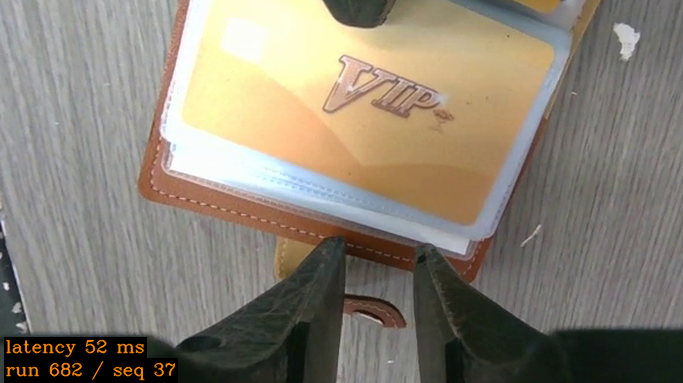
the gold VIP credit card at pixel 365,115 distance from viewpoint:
13.2 centimetres
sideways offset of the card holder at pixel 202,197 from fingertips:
left by 4.8 centimetres
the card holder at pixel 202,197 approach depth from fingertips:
0.7 centimetres
